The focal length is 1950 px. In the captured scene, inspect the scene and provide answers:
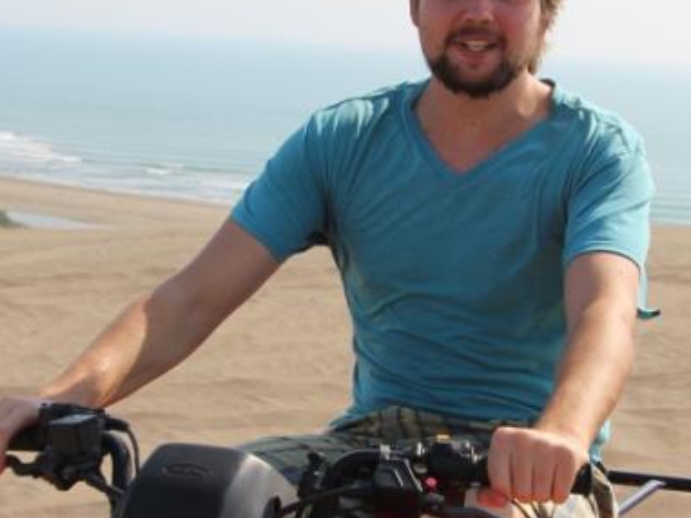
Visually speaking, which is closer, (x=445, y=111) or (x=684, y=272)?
(x=445, y=111)

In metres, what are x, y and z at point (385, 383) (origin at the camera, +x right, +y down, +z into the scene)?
(0.08, 0.24, 3.79)

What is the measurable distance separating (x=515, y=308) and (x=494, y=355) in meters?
0.10

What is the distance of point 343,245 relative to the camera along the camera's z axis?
3932mm

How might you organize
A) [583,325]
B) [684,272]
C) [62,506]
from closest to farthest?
[583,325], [62,506], [684,272]

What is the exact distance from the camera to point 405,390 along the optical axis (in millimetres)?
3750

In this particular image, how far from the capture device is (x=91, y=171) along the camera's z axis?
51198 millimetres

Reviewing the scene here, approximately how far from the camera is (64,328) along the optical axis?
11309mm

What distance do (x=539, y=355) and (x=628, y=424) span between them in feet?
18.4

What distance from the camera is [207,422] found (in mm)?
9113

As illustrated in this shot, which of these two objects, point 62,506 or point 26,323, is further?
point 26,323

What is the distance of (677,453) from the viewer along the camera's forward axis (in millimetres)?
8690

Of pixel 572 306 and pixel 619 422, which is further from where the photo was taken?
pixel 619 422

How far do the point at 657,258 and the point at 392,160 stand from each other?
10950 mm

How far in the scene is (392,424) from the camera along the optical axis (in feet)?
12.1

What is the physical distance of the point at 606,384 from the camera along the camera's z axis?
328 cm

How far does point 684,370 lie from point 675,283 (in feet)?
9.47

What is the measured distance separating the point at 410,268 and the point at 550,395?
39cm

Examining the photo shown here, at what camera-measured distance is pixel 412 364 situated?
3732mm

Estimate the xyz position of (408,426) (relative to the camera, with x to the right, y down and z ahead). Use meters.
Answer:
(0.12, 0.32, 3.67)

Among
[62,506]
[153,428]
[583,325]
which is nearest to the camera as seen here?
[583,325]

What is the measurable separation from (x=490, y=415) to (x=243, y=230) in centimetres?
65

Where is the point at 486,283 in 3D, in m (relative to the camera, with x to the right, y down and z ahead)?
(0.27, 0.05, 3.65)
